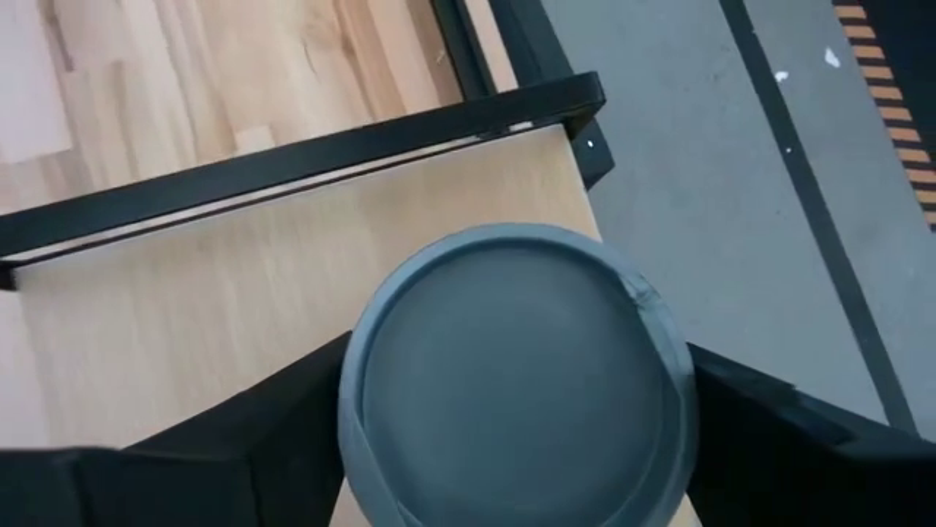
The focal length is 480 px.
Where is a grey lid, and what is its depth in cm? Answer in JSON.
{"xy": [518, 400], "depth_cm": 9.0}
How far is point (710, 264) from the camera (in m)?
1.250
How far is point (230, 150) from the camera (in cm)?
31.6
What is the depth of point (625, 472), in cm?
8.8
